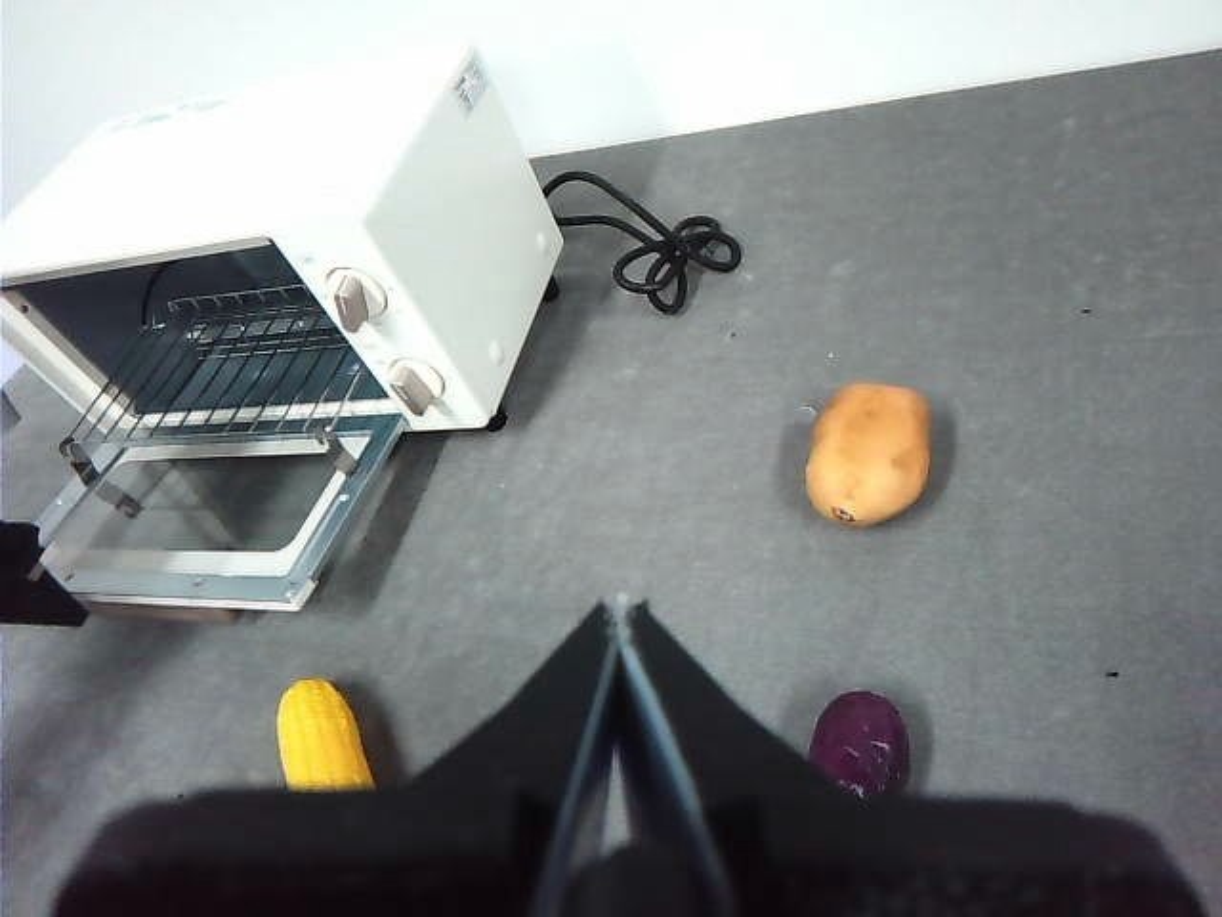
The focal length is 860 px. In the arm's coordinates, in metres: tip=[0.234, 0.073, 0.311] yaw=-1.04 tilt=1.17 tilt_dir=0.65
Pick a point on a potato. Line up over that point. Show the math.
Potato: at (867, 469)
Going straight down, the gripper lands: below the image
Gap right in the image ~ 0.068 m
Gap up in the image ~ 0.240 m
Image right, in the arm's axes = (cos(yaw), sin(yaw)) = (cos(-1.04), sin(-1.04)) = (0.506, -0.862)
Image up, in the arm's axes = (-sin(yaw), cos(yaw)) = (0.862, 0.506)
Move = gap right * image right + gap up * image up = 0.068 * (0.506, -0.862) + 0.240 * (0.862, 0.506) = (0.241, 0.063) m
Target = tip + move = (0.234, 0.073) + (0.241, 0.063) = (0.475, 0.136) m
Length of the move = sqrt(0.241**2 + 0.063**2) = 0.249 m
Lined up already (within 0.02 m)? 0.249 >= 0.02, so no
